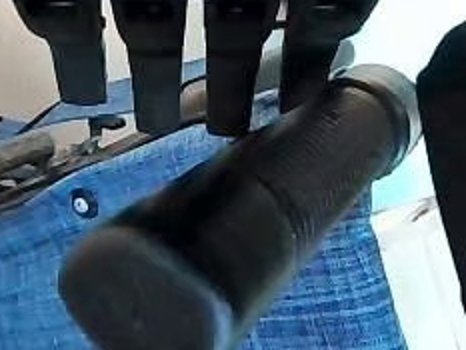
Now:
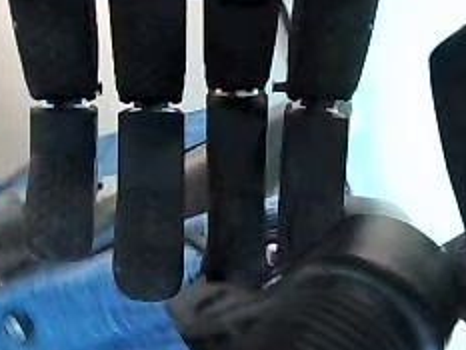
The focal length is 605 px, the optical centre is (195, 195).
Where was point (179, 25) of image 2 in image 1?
on the gripper
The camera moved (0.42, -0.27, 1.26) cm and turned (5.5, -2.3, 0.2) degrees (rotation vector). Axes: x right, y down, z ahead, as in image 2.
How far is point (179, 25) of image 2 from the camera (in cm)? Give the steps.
In image 1: it moves with the camera, so can't triangulate
Depth ≈ 11.7 cm
